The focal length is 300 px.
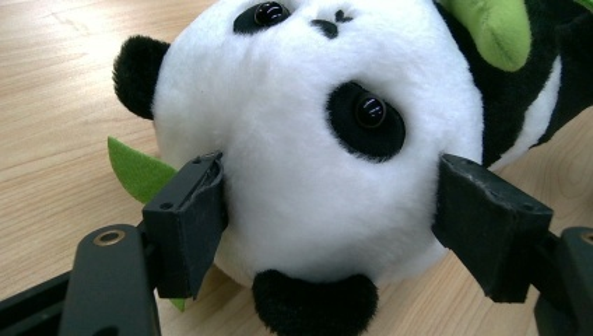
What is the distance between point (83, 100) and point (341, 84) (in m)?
0.161

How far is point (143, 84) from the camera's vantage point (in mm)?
128

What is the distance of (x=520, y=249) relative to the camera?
6.2 cm

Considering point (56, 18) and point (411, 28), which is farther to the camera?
point (56, 18)

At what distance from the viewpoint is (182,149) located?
0.359 feet

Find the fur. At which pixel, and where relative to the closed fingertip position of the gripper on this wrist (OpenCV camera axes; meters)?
(329, 210), offset (-0.001, 0.006, -0.023)

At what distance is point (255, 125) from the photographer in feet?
0.318

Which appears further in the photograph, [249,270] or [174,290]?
[249,270]

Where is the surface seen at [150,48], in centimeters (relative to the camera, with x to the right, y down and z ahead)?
(-6.2, -5.1, 12.8)

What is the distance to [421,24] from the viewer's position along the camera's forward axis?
100 millimetres

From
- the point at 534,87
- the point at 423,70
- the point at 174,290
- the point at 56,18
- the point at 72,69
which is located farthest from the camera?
the point at 56,18

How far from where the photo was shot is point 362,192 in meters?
0.090

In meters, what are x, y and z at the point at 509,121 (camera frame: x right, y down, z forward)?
(0.083, -0.018, 0.116)

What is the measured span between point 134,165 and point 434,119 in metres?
0.107

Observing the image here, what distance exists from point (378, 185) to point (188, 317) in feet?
0.312

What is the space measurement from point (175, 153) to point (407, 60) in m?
0.086

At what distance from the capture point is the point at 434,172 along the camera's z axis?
85mm

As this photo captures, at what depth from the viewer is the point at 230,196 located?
0.302ft
